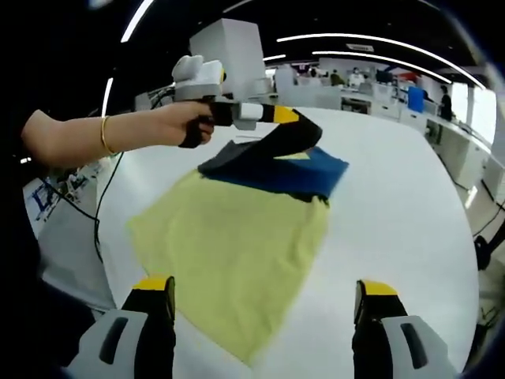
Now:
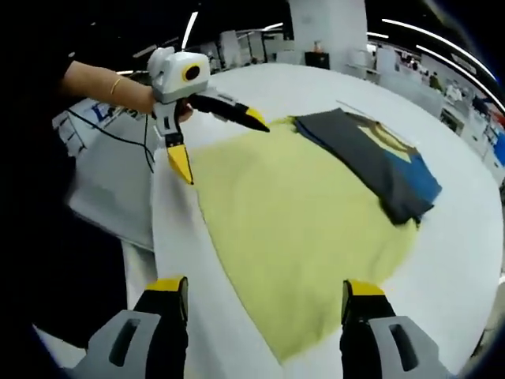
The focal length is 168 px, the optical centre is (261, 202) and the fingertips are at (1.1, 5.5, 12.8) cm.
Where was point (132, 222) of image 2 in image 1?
[94, 295]
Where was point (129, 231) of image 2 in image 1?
[93, 300]
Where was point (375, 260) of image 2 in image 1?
[293, 246]
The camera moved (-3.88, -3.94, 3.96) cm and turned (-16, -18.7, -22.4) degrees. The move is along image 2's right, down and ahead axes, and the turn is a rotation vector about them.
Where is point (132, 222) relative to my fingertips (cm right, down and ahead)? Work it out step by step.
In image 1: (94, 295)
Lens distortion: too large to triangulate
Depth by eye ≈ 21.1 cm
Right of the camera ≈ -20.7 cm
Down from the camera ≈ 3.1 cm
From the fingertips = (right, down, depth) − fingertips = (-20.7, 3.1, 21.1) − (1.1, 5.5, 12.8) = (-21.8, -2.4, 8.3) cm
Would closing now pinch that exact spot? no
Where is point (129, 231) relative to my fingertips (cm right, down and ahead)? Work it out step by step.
In image 1: (93, 300)
Lens distortion: too large to triangulate
Depth by eye ≈ 19.2 cm
Right of the camera ≈ -19.8 cm
Down from the camera ≈ 4.3 cm
From the fingertips = (right, down, depth) − fingertips = (-19.8, 4.3, 19.2) − (1.1, 5.5, 12.8) = (-20.9, -1.2, 6.4) cm
Would closing now pinch that exact spot? no
